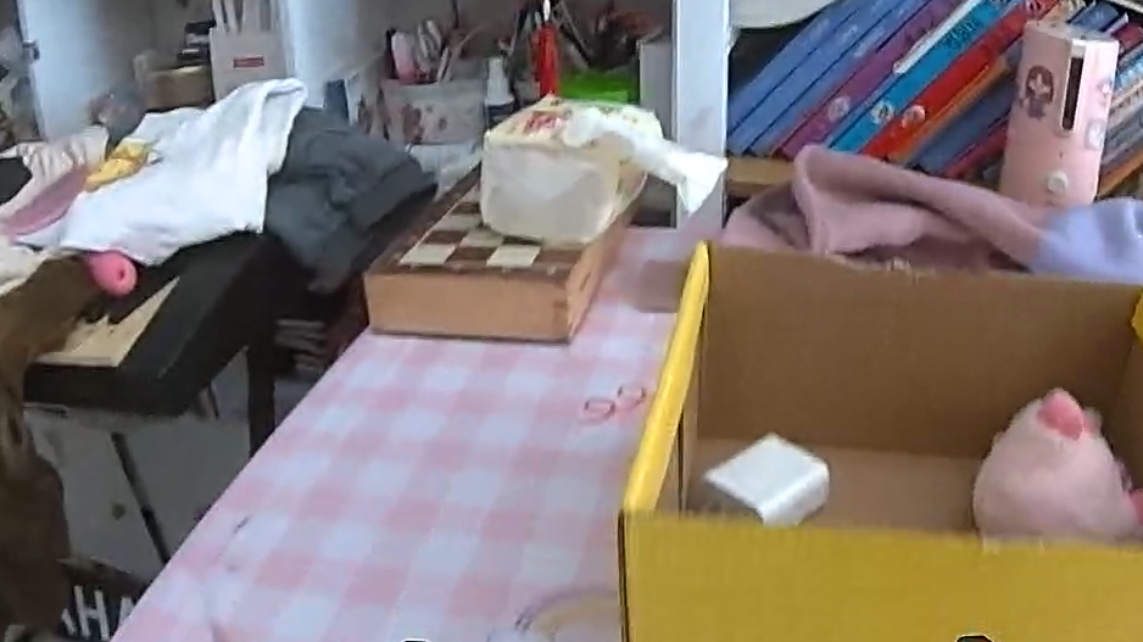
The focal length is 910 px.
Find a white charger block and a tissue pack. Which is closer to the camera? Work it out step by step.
White charger block: pixel (767, 483), depth ~ 43.7 cm
Tissue pack: pixel (550, 183), depth ~ 58.9 cm
Compare the depths: 43.7 < 58.9
Answer: white charger block
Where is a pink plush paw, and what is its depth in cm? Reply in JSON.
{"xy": [1057, 470], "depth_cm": 37.9}
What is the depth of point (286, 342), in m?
0.798
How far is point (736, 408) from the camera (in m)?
0.502
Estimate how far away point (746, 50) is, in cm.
78.1
